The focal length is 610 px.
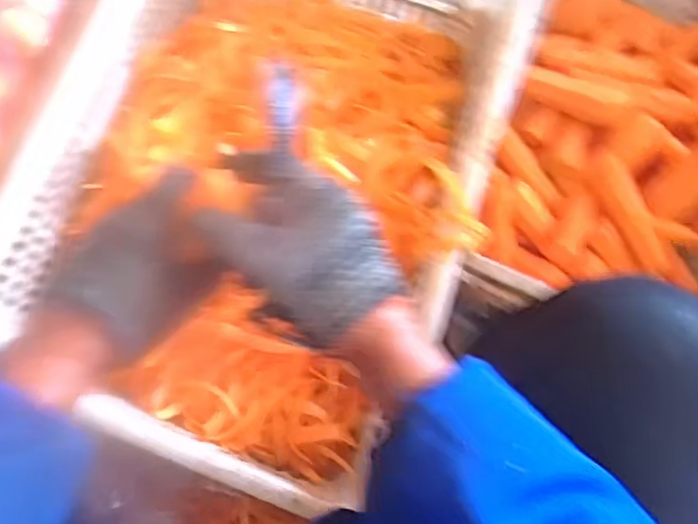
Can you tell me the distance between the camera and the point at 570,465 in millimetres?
349

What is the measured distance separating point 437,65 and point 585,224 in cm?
25.3

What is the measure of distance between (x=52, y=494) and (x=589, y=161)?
2.277 ft

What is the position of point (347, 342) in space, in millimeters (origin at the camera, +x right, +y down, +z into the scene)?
(-3, 44, 356)

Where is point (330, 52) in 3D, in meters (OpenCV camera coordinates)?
(-0.025, -0.258, 0.737)

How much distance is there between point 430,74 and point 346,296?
1.540ft

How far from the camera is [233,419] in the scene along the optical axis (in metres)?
0.591

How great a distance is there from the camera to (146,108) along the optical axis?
2.193 feet

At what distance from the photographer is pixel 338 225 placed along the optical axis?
0.362 meters

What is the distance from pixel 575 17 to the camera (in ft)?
3.074

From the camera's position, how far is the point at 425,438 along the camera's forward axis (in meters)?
0.341

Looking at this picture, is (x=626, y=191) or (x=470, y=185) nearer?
(x=470, y=185)

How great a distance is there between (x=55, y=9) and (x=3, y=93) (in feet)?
0.367

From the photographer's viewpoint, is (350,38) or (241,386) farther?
(350,38)

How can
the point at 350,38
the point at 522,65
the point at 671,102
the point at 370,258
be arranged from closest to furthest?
the point at 370,258
the point at 522,65
the point at 350,38
the point at 671,102

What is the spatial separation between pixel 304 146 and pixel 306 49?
16.5cm

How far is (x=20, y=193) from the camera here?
0.551 m

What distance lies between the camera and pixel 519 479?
1.100ft

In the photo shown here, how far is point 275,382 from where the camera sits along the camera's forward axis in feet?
2.028

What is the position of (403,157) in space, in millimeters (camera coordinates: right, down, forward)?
(53, -112, 654)

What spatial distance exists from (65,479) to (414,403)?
0.197 metres

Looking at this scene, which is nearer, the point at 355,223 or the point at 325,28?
the point at 355,223

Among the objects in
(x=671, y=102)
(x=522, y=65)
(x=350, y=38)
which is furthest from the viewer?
(x=671, y=102)
